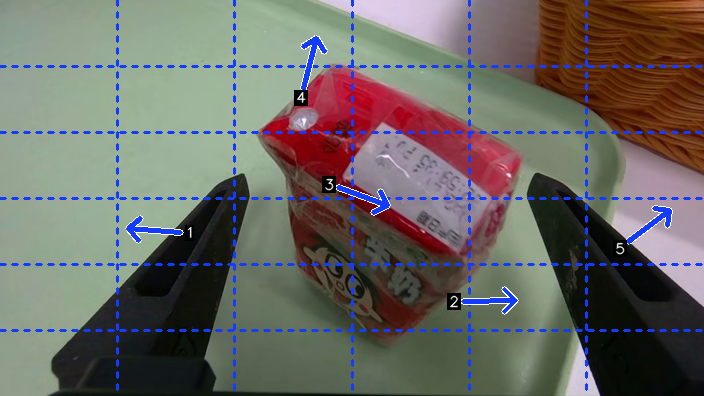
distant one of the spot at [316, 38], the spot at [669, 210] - the spot at [316, 38]
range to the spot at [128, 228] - 16.2 centimeters
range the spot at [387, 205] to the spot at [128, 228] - 14.2 centimeters
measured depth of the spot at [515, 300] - 14.7 centimeters
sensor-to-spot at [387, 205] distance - 6.8 centimeters
